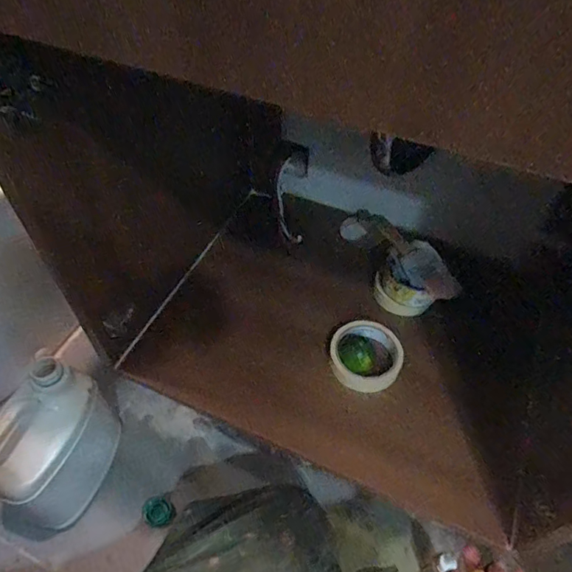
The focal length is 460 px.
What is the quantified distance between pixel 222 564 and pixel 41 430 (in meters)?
0.28

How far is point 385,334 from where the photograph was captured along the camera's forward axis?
61.1 centimetres

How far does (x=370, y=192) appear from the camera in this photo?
0.75 metres

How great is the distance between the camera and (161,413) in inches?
31.50

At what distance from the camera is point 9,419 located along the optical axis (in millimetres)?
556

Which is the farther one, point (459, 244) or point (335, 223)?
point (335, 223)

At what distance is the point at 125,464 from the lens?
753mm

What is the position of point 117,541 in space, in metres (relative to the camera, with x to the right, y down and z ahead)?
(-0.252, 0.382, 0.688)

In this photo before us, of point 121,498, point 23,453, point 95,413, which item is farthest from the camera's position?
point 121,498

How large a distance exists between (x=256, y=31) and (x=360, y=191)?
0.35 m

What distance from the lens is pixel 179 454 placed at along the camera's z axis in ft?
2.52

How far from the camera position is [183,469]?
75.5 centimetres

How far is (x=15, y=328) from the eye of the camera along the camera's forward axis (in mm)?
700

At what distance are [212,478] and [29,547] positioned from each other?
276mm

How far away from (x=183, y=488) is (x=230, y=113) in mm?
569

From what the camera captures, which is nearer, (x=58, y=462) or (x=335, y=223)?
(x=58, y=462)

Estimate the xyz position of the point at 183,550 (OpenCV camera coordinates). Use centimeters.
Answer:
(-11.4, 29.3, 51.1)

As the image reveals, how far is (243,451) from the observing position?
76.9cm

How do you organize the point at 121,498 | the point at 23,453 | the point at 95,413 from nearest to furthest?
the point at 23,453 → the point at 95,413 → the point at 121,498

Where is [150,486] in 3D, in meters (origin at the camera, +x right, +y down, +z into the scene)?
(-0.217, 0.320, 0.735)

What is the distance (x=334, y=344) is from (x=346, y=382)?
0.05m

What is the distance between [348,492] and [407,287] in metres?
0.33

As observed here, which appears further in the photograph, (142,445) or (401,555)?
(142,445)
